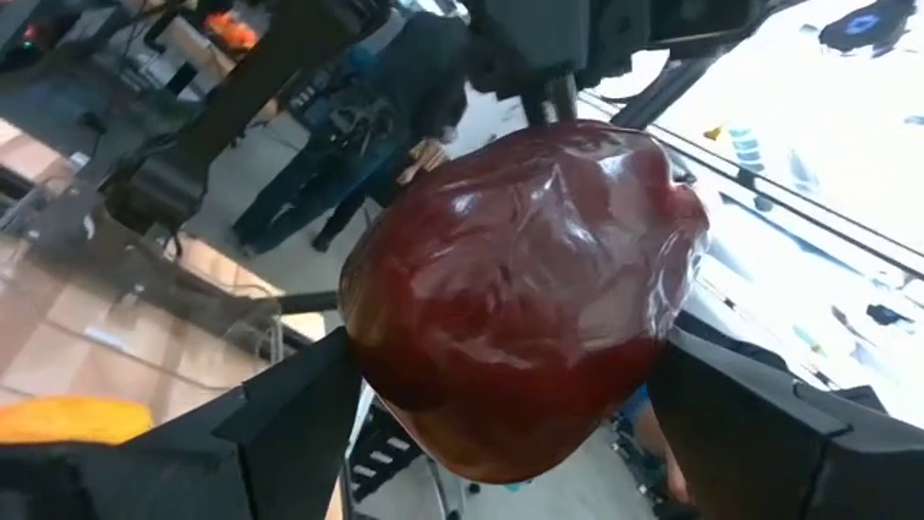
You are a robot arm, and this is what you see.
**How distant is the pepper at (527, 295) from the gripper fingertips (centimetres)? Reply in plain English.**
From the fingertips, the distance to the pepper at (527, 295) comes to 3.0 centimetres.

